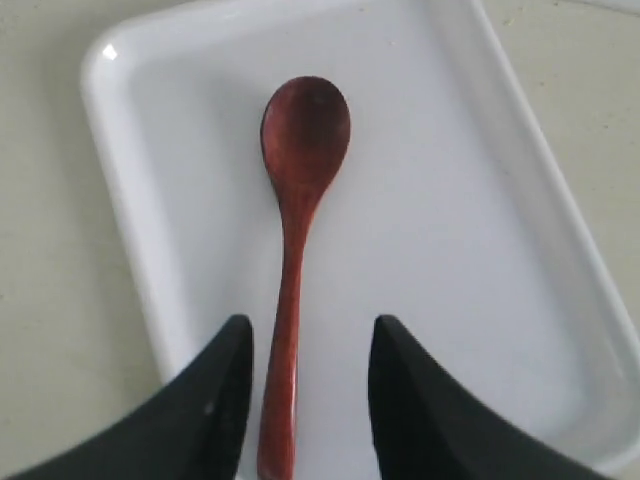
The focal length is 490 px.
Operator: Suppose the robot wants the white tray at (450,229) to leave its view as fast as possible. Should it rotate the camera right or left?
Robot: left
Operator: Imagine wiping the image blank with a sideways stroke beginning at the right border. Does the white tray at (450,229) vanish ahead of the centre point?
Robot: yes
